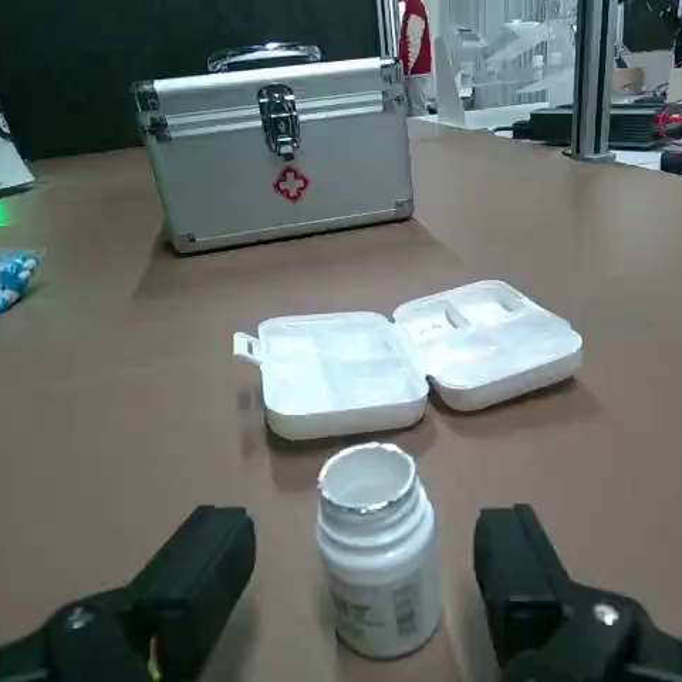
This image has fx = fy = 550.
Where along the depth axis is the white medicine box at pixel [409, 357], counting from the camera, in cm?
roughly 28.5 centimeters
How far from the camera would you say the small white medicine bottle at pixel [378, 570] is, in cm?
roughly 13.8 centimeters
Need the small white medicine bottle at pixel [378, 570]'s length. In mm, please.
roughly 61 millimeters
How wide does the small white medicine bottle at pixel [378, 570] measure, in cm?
roughly 2.9 centimeters
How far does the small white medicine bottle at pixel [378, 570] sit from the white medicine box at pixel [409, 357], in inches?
roughly 6.1 inches
